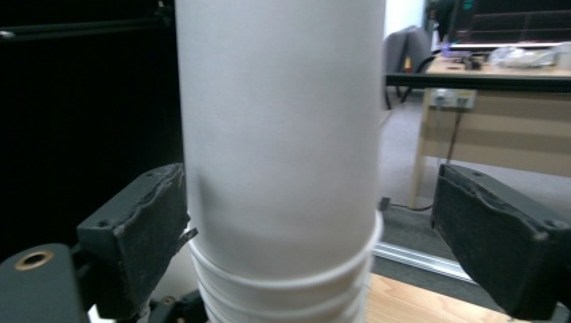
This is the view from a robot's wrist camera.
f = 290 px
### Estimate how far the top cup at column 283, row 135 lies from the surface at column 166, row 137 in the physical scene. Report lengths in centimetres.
139.8 cm or so.

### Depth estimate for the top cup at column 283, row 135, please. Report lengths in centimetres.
It's about 9.3 cm away.

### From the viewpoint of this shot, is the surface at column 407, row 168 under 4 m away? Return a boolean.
true

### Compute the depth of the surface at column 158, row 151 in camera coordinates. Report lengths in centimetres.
135.1 cm, roughly.

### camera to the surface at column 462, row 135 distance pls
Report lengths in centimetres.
Looks like 133.8 cm.

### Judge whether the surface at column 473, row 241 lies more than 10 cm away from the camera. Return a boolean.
false

